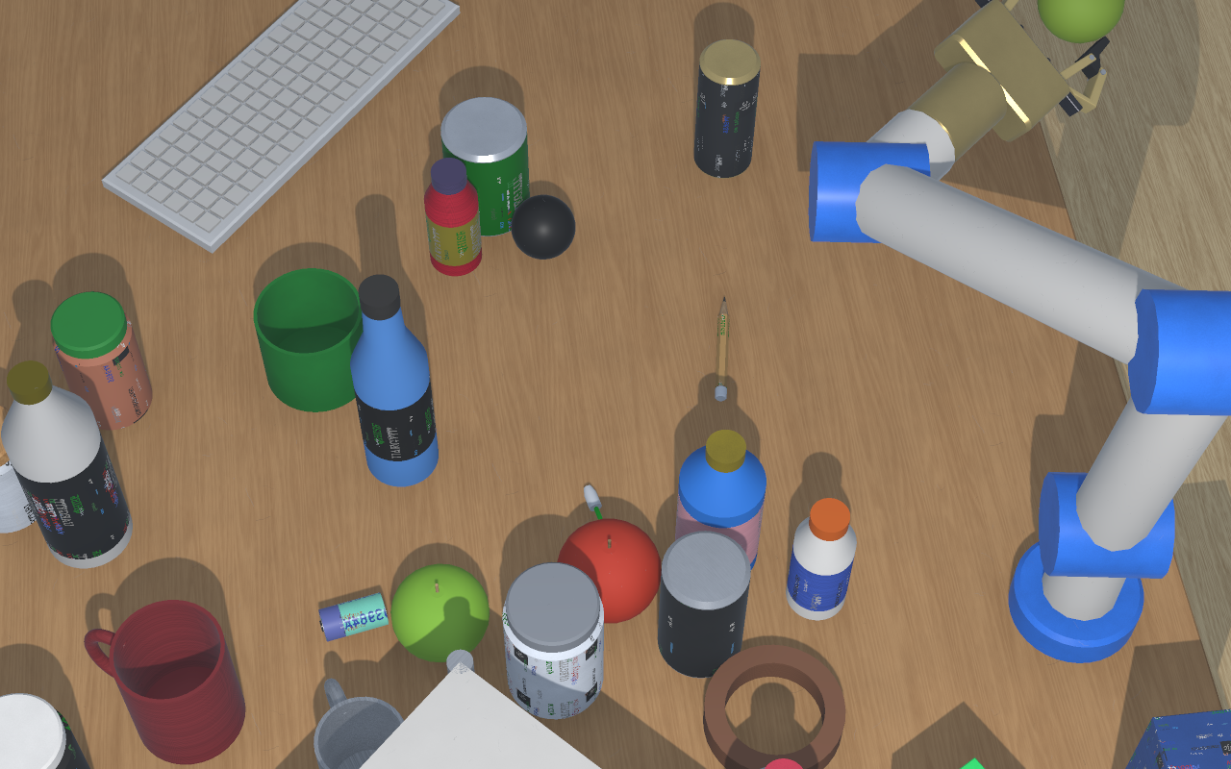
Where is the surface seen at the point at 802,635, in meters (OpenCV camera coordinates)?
(0.147, 0.198, 1.636)

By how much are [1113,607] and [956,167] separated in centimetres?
47.8

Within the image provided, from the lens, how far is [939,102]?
1596mm

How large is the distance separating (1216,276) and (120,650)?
1583 millimetres

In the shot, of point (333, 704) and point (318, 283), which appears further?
point (318, 283)

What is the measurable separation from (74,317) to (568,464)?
41.5 centimetres

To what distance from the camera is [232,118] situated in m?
1.911

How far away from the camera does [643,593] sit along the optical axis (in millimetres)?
1597

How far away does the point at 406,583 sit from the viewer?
1591mm

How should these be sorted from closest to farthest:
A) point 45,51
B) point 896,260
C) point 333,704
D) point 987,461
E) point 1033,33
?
point 333,704 → point 987,461 → point 896,260 → point 45,51 → point 1033,33

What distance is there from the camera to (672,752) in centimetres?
158.1

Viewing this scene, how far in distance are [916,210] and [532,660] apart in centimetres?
42.6

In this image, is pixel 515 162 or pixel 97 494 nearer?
pixel 97 494

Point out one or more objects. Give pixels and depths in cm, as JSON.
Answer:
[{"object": "keyboard", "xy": [272, 111], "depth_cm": 191.2}, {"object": "mug", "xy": [309, 327], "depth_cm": 179.3}]

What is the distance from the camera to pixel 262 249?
1.845 m

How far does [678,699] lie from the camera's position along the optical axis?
1605mm

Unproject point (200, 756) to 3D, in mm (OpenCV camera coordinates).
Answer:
(-312, 279, 1563)

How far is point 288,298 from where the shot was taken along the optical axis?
174.9 centimetres
